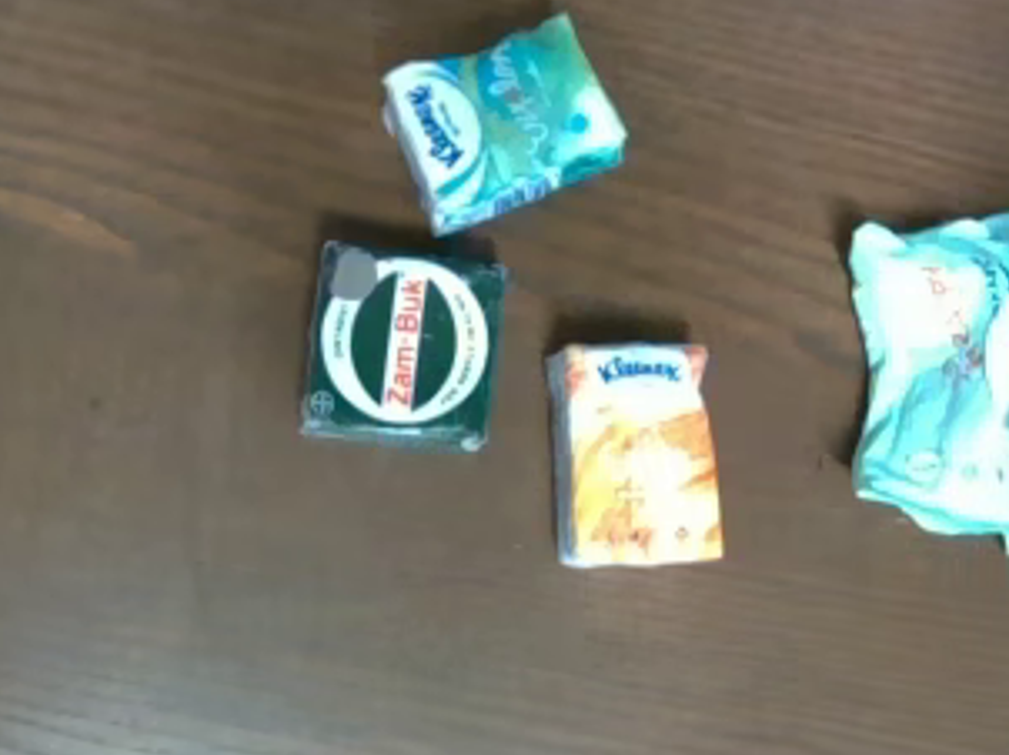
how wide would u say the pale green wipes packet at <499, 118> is 0.069 metres.
